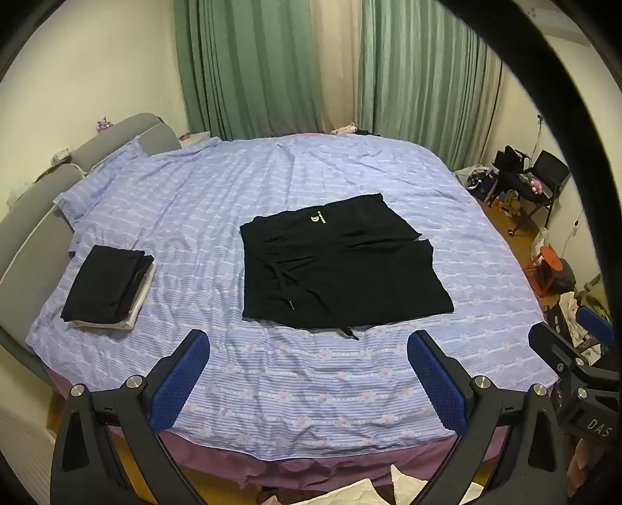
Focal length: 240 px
**Question:** Point to the bed.
**Answer:** (311, 389)

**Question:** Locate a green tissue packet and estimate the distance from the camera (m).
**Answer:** I don't see the green tissue packet anywhere in the frame.

